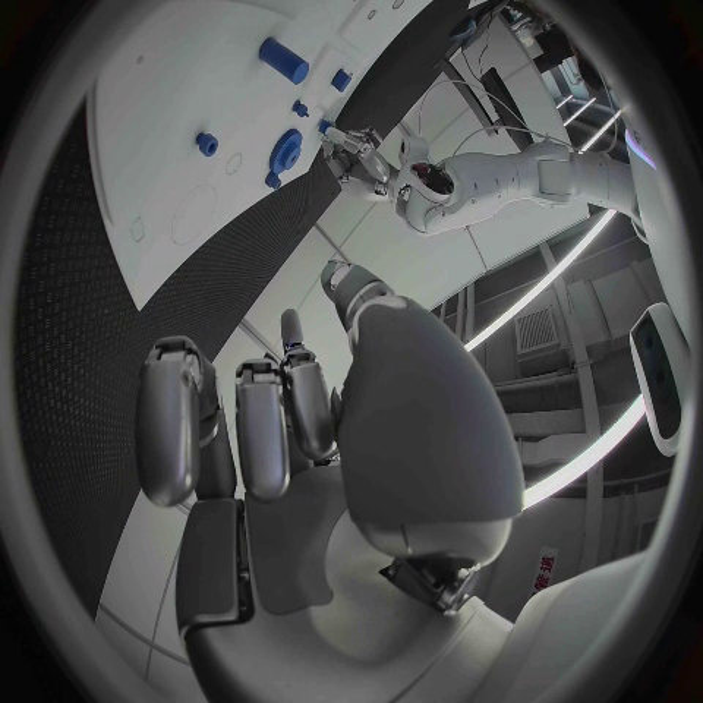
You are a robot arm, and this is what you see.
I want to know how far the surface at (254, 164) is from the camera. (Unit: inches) 7.5 inches
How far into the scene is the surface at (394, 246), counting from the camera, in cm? 122.5 centimeters
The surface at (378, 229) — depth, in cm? 116.8 centimeters
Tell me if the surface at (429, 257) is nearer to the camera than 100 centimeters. nope
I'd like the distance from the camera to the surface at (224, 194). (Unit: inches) 7.1 inches
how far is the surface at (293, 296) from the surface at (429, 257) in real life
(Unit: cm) 95.0 centimeters
